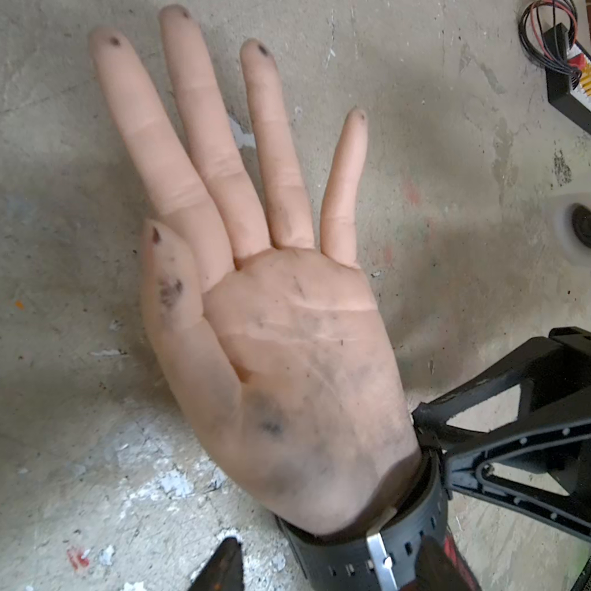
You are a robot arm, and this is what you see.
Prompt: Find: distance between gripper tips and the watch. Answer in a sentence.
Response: That's about 49 millimeters.

